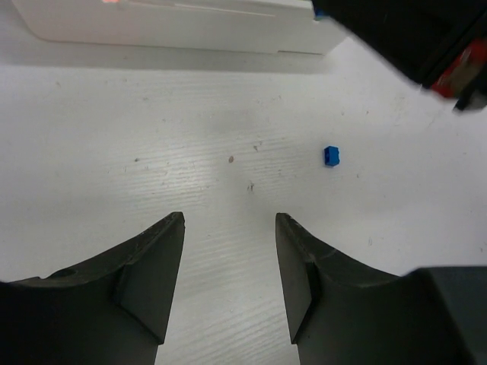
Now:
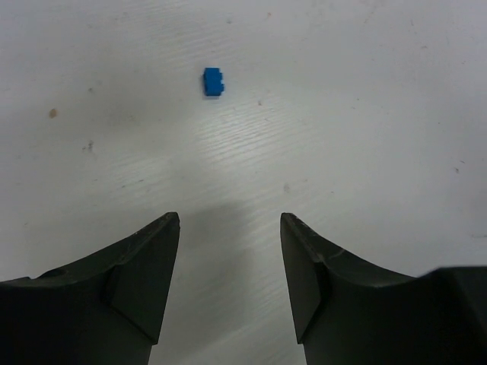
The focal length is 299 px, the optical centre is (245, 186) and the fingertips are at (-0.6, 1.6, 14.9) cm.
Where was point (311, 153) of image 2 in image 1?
[387, 219]
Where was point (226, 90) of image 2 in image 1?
[340, 163]
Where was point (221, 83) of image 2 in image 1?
[338, 158]
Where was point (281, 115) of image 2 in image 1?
[370, 188]
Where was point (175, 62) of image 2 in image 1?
[308, 137]
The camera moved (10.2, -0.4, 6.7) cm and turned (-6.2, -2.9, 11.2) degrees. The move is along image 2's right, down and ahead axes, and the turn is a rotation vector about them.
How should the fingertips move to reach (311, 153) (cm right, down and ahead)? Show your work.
In image 1: (387, 219)
Lens distortion: small
With the camera's turn undone = (387, 219) rotated by (6.2, 2.9, -11.2) degrees = (406, 157)
Parallax in x = 406 − 311 = 95 px
Pixels from centre = 406 − 245 = 161 px
Depth = (focal length × move right − pixels from centre × move ahead) / parallax = (299 × 10.2 − 161 × 6.7) / 95 = (3049.8 − 1078.7) / 95 = 1971.1 / 95 = 20.7 cm
Right of the camera = (x − centre x) × depth / focal length = (311 − 245) × 20.7 / 299 = 4.6 cm
Down from the camera = (y − centre y) × depth / focal length = (153 − 186) × 20.7 / 299 = -2.3 cm
From the fingertips = (right, down, depth) − fingertips = (4.6, -2.3, 20.7) − (-0.6, 1.6, 14.9) = (5.2, -3.9, 5.8) cm
Between the fingers? no
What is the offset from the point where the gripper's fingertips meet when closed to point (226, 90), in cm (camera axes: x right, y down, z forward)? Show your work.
In image 1: (340, 163)
Lens distortion: small
With the camera's turn undone = (340, 163) rotated by (6.2, 2.9, -11.2) degrees = (349, 109)
Parallax in x = 349 − 226 = 123 px
Pixels from centre = 349 − 245 = 104 px
Depth = (focal length × move right − pixels from centre × move ahead) / parallax = (299 × 10.2 − 104 × 6.7) / 123 = (3049.8 − 696.8) / 123 = 2353 / 123 = 19.1 cm
Right of the camera = (x − centre x) × depth / focal length = (226 − 245) × 19.1 / 299 = -1.2 cm
Down from the camera = (y − centre y) × depth / focal length = (90 − 186) × 19.1 / 299 = -6.1 cm
From the fingertips = (right, down, depth) − fingertips = (-1.2, -6.1, 19.1) − (-0.6, 1.6, 14.9) = (-0.6, -7.7, 4.2) cm
Between the fingers? no
